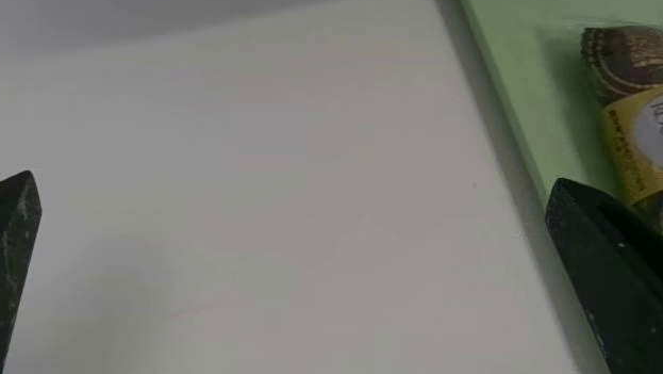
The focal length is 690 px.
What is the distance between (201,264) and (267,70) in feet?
0.315

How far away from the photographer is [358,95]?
0.319 metres

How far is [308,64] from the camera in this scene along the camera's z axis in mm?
321

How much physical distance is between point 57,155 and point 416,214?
0.514 feet

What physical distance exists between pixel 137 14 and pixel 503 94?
171mm

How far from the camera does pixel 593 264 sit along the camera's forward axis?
4.51 inches

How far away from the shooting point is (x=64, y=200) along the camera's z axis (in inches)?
10.96

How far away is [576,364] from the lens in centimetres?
28.9

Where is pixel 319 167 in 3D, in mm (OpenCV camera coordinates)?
(-6, -8, 303)

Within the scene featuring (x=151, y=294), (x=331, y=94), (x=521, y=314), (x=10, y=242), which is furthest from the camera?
(x=331, y=94)

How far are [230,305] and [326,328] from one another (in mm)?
40

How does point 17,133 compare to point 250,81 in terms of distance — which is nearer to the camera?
point 17,133

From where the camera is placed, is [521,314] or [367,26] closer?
[521,314]

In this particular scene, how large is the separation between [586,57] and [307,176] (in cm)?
13.5

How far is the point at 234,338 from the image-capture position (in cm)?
27.0

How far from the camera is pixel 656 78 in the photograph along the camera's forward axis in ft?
1.003

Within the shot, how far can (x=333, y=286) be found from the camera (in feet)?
0.933

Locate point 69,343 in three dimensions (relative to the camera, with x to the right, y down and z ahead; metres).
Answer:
(-0.104, 0.062, 0.258)

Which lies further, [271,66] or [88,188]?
[271,66]

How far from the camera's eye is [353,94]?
1.046ft

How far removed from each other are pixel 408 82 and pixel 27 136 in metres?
0.173

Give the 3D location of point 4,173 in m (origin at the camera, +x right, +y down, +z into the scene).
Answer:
(-0.140, -0.006, 0.278)

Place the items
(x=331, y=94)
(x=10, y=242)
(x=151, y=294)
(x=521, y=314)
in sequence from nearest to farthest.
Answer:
(x=10, y=242) → (x=151, y=294) → (x=521, y=314) → (x=331, y=94)
